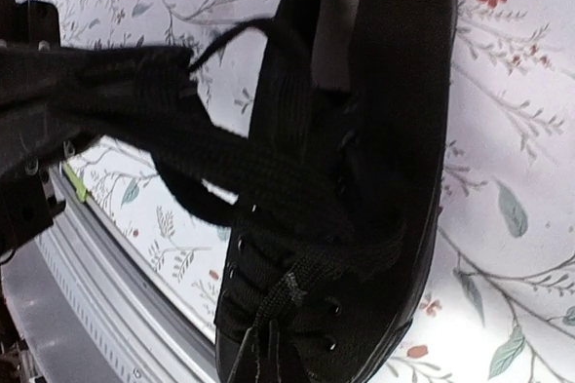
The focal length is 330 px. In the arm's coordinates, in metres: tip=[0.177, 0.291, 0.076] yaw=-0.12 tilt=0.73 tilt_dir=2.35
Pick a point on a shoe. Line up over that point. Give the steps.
Shoe: at (359, 201)
Where the gripper would land: (310, 310)
Gap right in the image ≈ 0.021 m
Gap up in the image ≈ 0.043 m
Image right, in the arm's axes = (cos(yaw), sin(yaw)) = (cos(-0.12), sin(-0.12)) = (0.993, -0.120)
Image up, in the arm's axes = (-sin(yaw), cos(yaw)) = (0.120, 0.993)
Move = gap right · image right + gap up · image up = 0.021 · (0.993, -0.120) + 0.043 · (0.120, 0.993) = (0.026, 0.040) m
Goal = tip + move = (0.177, 0.291) + (0.026, 0.040) = (0.203, 0.331) m
Distance to move = √(0.026² + 0.040²) = 0.048 m
Lined up before the move (within 0.02 m)? 0.048 ≥ 0.02, so no
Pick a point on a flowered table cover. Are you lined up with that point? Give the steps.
Flowered table cover: at (489, 342)
Where the gripper would land: (310, 310)
Gap right in the image ≈ 0.070 m
Gap up in the image ≈ -0.028 m
Image right, in the arm's axes = (cos(yaw), sin(yaw)) = (cos(-0.12), sin(-0.12)) = (0.993, -0.120)
Image up, in the arm's axes = (-sin(yaw), cos(yaw)) = (0.120, 0.993)
Move = gap right · image right + gap up · image up = 0.070 · (0.993, -0.120) + (-0.028) · (0.120, 0.993) = (0.066, -0.036) m
Goal = tip + move = (0.177, 0.291) + (0.066, -0.036) = (0.243, 0.255) m
Distance to move = √(0.066² + (-0.036)²) = 0.075 m
Lined up (within 0.02 m)? 0.075 ≥ 0.02, so no
